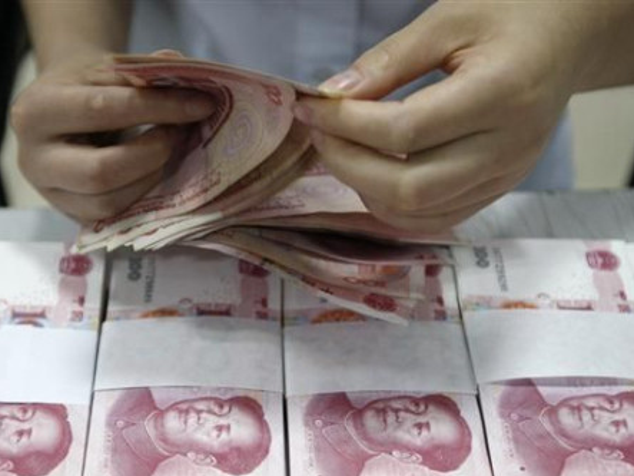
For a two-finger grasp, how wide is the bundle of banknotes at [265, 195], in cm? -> 7.3
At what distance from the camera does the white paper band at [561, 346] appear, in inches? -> 21.7
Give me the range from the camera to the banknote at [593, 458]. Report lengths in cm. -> 51.8
